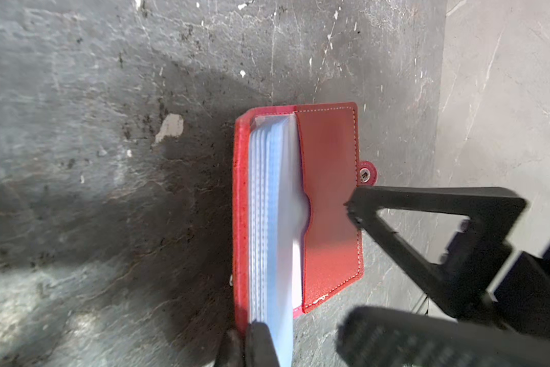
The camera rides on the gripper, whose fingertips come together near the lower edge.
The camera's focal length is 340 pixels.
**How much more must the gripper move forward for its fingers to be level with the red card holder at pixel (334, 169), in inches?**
3.9 inches

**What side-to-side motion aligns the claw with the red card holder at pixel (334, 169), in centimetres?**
4.9 centimetres to the right

